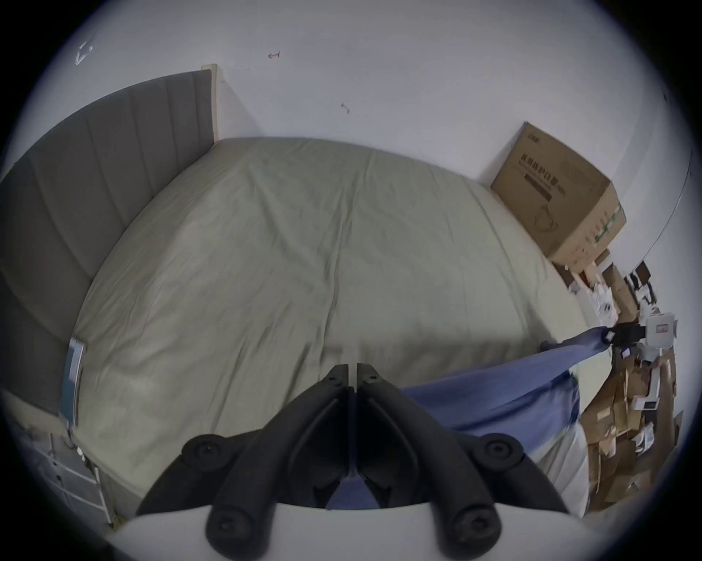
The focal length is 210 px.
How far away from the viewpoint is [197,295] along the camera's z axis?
0.878 ft

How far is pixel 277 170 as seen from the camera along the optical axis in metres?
0.536

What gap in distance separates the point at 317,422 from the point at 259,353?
0.213 meters

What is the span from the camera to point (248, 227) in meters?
0.373

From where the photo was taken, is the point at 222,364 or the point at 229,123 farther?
the point at 229,123

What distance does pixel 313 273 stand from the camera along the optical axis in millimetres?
338

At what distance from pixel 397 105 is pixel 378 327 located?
0.944m

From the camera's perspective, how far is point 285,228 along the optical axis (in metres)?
0.391

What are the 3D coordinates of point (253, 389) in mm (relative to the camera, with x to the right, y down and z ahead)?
(-119, 132, 215)

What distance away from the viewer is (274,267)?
0.330 metres

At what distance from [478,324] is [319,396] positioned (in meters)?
0.374

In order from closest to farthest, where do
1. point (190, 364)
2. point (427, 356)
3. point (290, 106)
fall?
point (190, 364)
point (427, 356)
point (290, 106)

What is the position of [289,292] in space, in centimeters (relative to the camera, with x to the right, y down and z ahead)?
(-9.4, 1.6, 30.9)

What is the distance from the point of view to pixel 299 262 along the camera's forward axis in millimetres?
347

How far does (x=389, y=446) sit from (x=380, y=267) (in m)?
0.330

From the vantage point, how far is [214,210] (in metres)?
0.387

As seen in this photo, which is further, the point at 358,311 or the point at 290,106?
the point at 290,106

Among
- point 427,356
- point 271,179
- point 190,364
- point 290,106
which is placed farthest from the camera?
point 290,106

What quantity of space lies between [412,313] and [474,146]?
1058 millimetres

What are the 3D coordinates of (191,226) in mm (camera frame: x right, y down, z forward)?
(-340, -116, 347)

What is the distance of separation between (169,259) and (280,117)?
2.641ft

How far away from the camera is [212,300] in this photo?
270mm

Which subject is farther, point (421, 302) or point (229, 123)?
point (229, 123)
